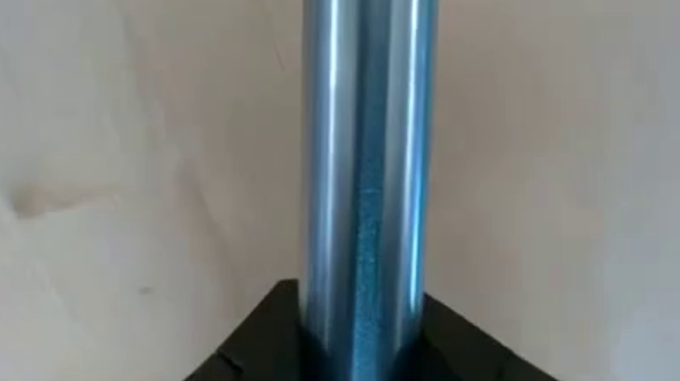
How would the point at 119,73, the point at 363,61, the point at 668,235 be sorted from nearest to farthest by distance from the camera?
the point at 363,61
the point at 119,73
the point at 668,235

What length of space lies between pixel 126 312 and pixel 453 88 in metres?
0.105

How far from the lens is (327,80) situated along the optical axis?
0.079 meters

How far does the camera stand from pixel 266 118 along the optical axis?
133 millimetres

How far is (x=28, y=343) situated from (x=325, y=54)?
133 millimetres

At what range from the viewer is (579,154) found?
0.142 metres

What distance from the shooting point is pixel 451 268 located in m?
0.153

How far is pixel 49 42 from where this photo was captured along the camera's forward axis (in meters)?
0.122

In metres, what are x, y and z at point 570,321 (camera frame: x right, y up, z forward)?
(0.065, -0.037, 0.163)

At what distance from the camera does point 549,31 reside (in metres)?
0.129

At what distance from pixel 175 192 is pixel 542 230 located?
0.095 m

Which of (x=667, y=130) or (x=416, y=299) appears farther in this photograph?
(x=667, y=130)

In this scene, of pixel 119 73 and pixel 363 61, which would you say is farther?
pixel 119 73

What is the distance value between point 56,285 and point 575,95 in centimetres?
14.1

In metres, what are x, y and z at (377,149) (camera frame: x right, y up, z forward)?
(0.005, 0.006, 0.077)

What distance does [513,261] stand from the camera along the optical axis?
15.3 cm

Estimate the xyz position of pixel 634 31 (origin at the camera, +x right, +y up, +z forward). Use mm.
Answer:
(65, 35, 130)

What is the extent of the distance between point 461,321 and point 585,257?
8.2cm

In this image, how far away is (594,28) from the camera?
13.0 cm

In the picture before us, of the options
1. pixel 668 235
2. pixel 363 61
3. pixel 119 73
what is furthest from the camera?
pixel 668 235

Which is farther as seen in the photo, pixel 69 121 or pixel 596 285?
pixel 596 285

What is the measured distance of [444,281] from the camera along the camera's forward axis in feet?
0.508

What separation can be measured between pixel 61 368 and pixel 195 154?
82 millimetres
